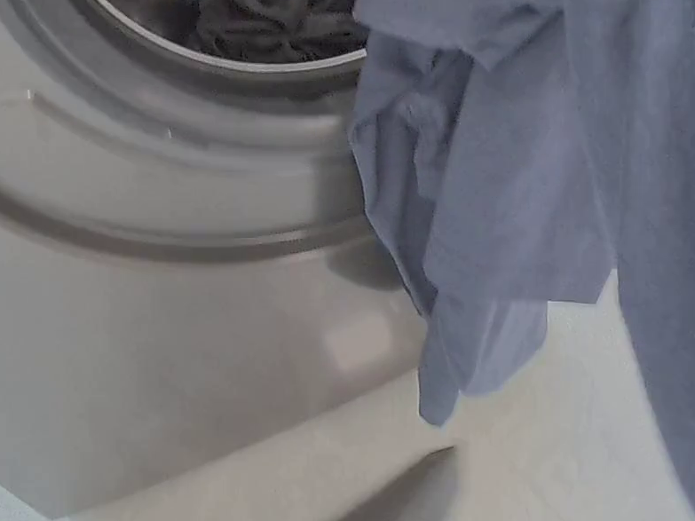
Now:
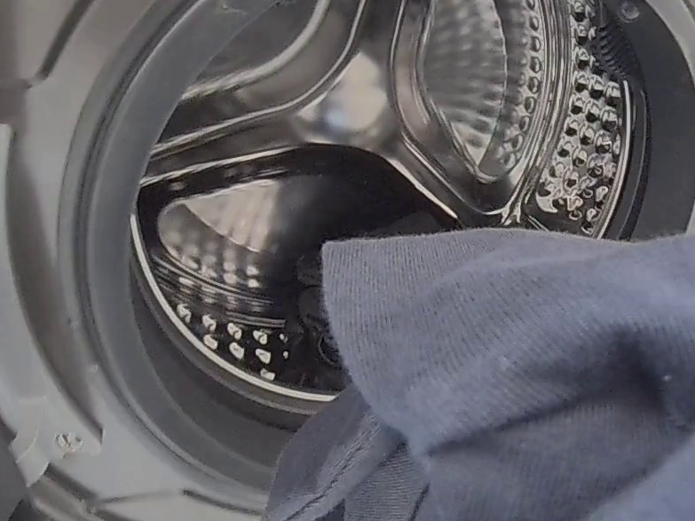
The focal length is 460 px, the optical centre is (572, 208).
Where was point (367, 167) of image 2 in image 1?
out of view
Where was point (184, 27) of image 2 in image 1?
moved
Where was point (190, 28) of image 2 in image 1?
moved
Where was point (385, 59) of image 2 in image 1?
out of view
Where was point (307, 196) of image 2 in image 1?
out of view
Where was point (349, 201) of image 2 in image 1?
out of view
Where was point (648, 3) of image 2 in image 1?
out of view
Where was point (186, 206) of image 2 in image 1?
out of view
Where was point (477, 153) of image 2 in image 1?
out of view
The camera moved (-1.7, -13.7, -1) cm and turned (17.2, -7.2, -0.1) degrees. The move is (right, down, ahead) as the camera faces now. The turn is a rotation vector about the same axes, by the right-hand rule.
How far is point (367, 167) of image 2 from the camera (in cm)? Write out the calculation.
Same point in image 1: out of view, so can't triangulate
Depth by eye ≈ 43.4 cm
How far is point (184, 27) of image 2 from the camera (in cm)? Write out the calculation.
Same point in image 1: it moved, so can't triangulate
Depth by eye ≈ 9.1 cm
